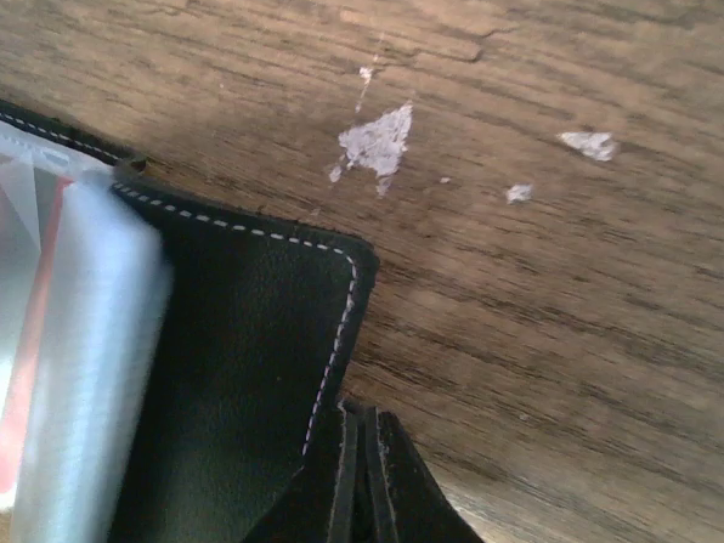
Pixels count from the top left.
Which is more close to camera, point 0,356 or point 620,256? Point 620,256 sits closer.
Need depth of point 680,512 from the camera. Looks like 97 mm.
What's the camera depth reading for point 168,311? Roughly 101 mm from the viewpoint.
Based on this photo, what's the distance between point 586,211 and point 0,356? About 146 mm apart.
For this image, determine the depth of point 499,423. The camera is 103 mm from point 499,423.
